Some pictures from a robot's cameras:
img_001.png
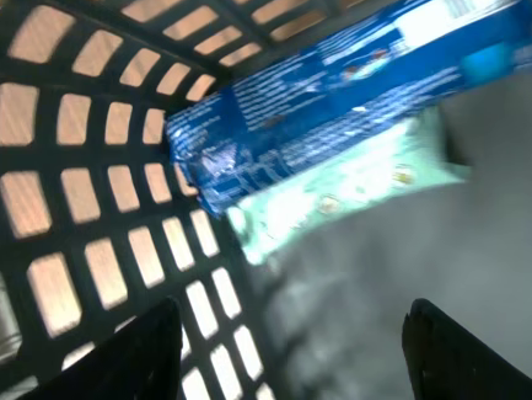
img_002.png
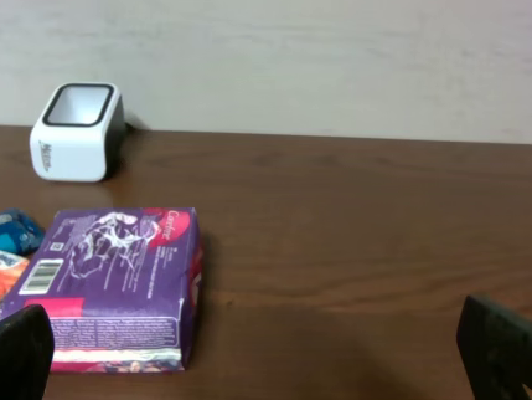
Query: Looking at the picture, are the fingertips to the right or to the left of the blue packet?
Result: right
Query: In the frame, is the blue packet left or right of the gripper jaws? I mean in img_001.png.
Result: right
